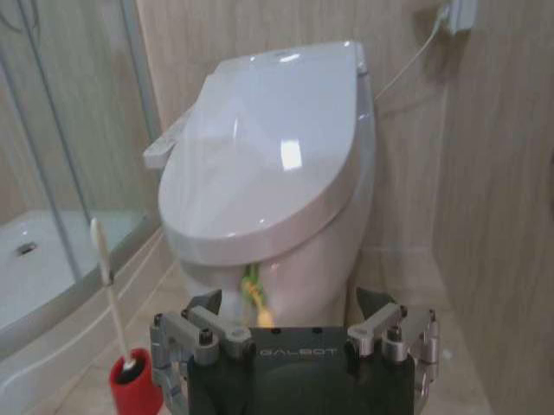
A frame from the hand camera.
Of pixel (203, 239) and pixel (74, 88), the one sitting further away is pixel (74, 88).
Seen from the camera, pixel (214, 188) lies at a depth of 44.9 centimeters.
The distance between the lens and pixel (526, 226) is 48.6 centimeters.
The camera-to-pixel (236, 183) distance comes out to 44.0 centimeters.
